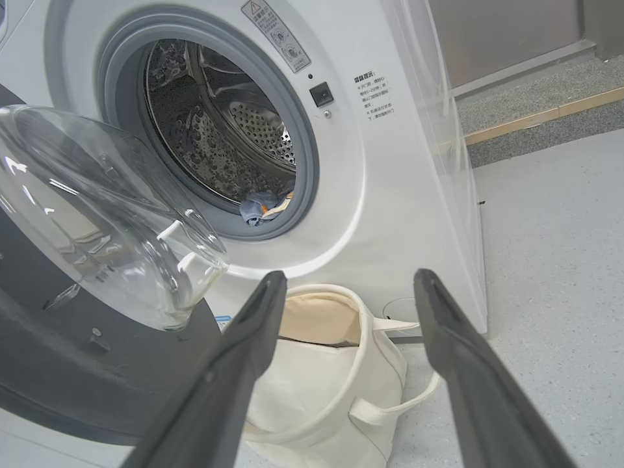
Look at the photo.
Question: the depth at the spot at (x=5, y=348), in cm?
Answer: 19.4

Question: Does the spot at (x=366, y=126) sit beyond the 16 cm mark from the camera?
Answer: Yes

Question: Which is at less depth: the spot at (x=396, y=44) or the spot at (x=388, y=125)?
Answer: spot at (x=396, y=44)

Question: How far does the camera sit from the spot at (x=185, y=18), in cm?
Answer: 36.3

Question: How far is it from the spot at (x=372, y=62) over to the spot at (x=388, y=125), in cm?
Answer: 6.5

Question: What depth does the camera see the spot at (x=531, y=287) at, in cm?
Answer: 56.7

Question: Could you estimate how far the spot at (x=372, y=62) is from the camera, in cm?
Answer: 31.0

